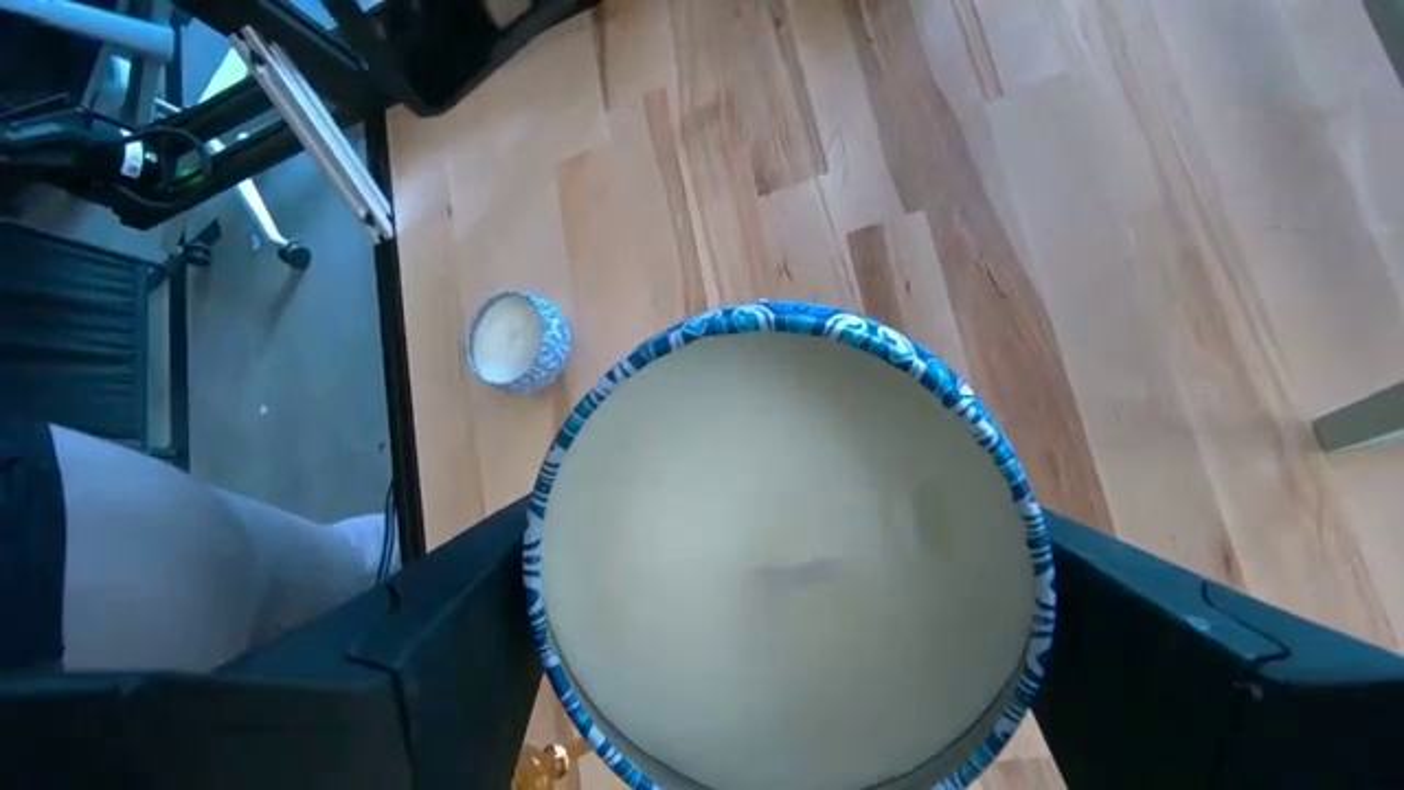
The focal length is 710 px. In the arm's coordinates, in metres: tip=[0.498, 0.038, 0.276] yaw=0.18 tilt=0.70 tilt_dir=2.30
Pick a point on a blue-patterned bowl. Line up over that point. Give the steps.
Blue-patterned bowl: at (790, 545)
Spot straight below the gripper: (784, 517)
Gap right in the image ≈ 0.006 m
Gap up in the image ≈ -0.004 m
Image right, in the arm's axes = (cos(yaw), sin(yaw)) = (cos(0.18), sin(0.18)) = (0.984, 0.179)
Image up, in the arm's axes = (-sin(yaw), cos(yaw)) = (-0.179, 0.984)
Move = gap right · image right + gap up · image up = 0.006 · (0.984, 0.179) + (-0.004) · (-0.179, 0.984) = (0.007, -0.003) m
Target = tip + move = (0.498, 0.038) + (0.007, -0.003) = (0.505, 0.035) m
Distance to move = √(0.007² + (-0.003)²) = 0.008 m
Lined up before the move (within 0.02 m)? 0.008 < 0.02, so yes
